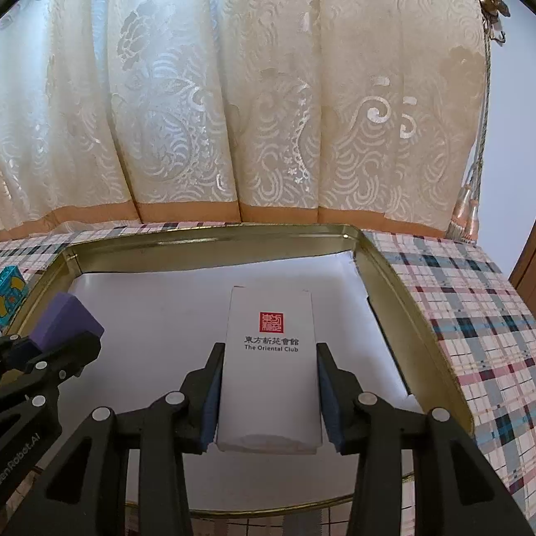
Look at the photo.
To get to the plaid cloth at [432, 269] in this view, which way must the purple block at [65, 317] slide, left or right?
Right.
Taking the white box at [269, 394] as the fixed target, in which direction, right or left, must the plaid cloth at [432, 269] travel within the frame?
Left.
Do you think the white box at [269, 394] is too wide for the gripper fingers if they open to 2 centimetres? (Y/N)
Y.
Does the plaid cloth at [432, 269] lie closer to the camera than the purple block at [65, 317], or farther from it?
Farther.
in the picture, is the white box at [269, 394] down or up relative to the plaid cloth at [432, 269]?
Down.
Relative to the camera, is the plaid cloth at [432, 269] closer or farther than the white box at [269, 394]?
Farther.
